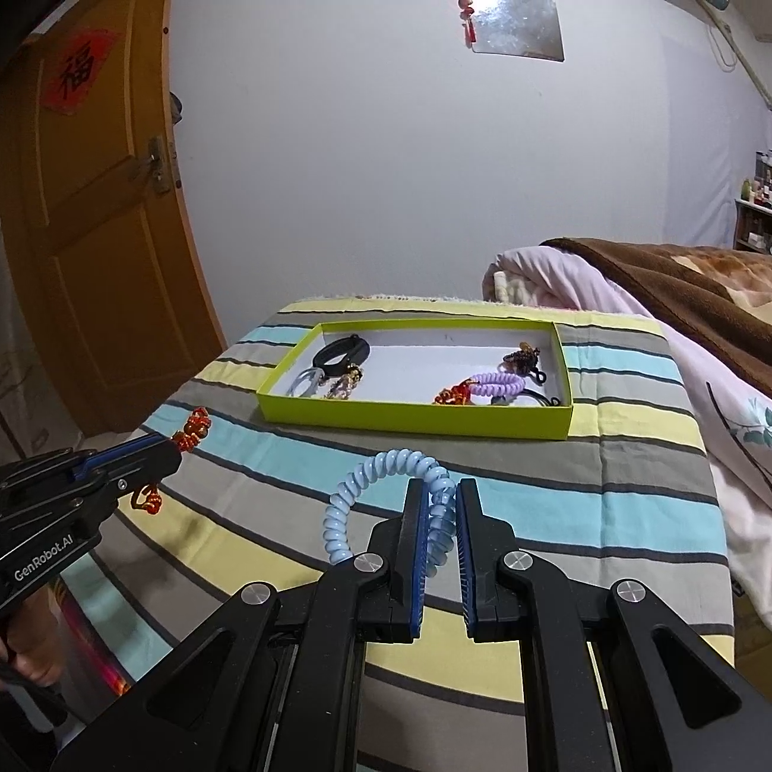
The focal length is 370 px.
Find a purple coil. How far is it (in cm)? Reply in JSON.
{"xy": [492, 384], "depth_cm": 32.2}
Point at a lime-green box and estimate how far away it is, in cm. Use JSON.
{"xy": [418, 357], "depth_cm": 39.7}
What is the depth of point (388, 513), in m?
0.24
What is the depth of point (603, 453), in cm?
26.0
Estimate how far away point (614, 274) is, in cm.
59.6
